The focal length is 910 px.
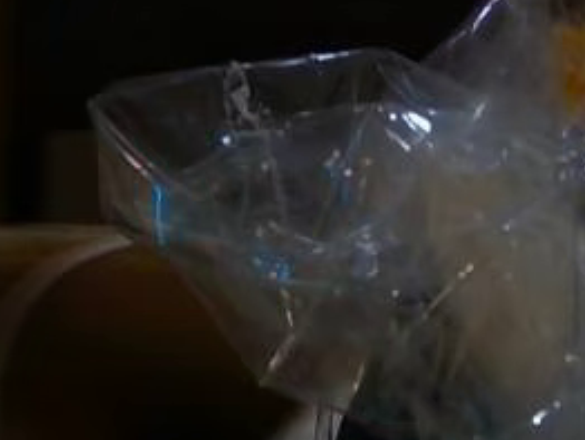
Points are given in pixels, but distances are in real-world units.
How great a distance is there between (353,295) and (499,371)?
0.015 meters

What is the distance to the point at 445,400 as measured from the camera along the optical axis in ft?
0.248

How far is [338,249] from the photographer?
0.084 m

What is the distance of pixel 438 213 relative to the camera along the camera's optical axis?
0.083 meters

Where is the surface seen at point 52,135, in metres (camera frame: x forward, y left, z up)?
(0.429, 0.107, 0.040)

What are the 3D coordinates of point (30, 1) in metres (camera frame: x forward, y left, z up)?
(0.402, 0.112, 0.095)

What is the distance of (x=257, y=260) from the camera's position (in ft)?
0.283

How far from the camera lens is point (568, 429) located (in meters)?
0.073

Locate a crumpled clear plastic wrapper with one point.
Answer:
(443, 242)

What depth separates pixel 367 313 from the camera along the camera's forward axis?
81mm

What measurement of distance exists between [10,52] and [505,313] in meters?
0.375

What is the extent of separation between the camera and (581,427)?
0.073m

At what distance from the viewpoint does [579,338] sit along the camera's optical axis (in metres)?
0.076
